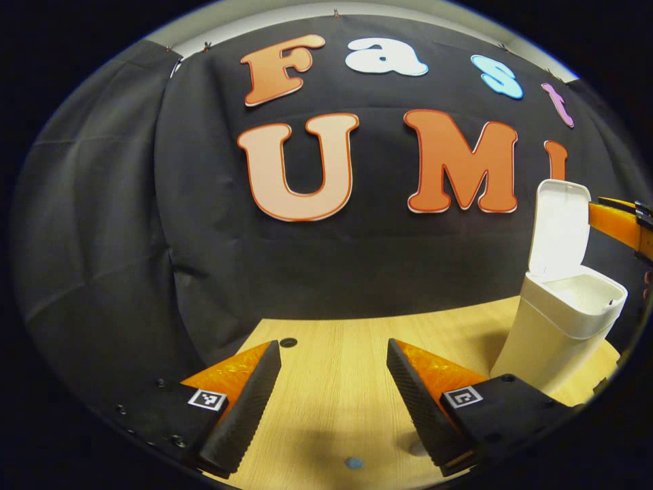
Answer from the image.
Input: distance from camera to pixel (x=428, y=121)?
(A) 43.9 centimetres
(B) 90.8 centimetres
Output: (A) 43.9 centimetres
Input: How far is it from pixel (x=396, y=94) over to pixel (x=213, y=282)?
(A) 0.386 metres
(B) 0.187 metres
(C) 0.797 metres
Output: (C) 0.797 metres
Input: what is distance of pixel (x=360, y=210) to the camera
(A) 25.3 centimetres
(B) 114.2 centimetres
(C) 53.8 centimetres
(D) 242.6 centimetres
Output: (C) 53.8 centimetres
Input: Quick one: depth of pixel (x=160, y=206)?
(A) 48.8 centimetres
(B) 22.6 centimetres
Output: (A) 48.8 centimetres
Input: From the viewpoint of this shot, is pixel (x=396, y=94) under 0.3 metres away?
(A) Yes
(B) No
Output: (B) No
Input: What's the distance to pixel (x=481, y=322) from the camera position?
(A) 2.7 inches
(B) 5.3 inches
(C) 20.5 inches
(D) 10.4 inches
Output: (C) 20.5 inches
